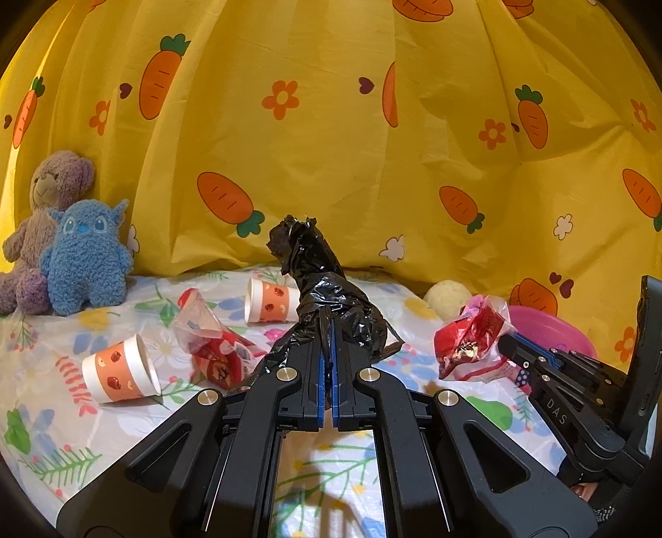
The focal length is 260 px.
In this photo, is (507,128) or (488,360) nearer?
(488,360)

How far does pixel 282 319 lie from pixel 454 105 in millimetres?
600

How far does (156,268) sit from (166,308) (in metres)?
0.103

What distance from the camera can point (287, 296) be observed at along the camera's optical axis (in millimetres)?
379

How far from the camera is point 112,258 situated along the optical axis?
0.319m

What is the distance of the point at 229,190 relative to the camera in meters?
0.463

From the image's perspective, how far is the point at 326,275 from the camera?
0.152 m

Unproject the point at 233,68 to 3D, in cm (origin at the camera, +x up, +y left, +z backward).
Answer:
(37.6, 18.2, -35.1)

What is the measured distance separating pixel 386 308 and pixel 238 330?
0.266 m

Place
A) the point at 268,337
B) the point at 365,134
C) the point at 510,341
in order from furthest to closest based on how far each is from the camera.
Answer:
the point at 365,134 → the point at 268,337 → the point at 510,341

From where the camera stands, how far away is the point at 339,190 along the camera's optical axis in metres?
0.441

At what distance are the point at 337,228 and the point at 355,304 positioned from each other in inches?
13.82

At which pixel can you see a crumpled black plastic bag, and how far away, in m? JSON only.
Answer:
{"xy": [319, 286], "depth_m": 0.147}

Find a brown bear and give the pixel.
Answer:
(46, 207)

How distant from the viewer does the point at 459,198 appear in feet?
1.882

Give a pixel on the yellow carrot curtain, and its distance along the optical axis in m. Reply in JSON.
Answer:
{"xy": [352, 145], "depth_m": 0.399}

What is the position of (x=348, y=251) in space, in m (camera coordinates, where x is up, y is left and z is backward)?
(0.025, -0.043, -0.512)

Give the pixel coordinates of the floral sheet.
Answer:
(62, 414)

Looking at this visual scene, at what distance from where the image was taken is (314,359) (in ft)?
0.293

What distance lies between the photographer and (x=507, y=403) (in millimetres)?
257

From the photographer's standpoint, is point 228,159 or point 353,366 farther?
point 228,159
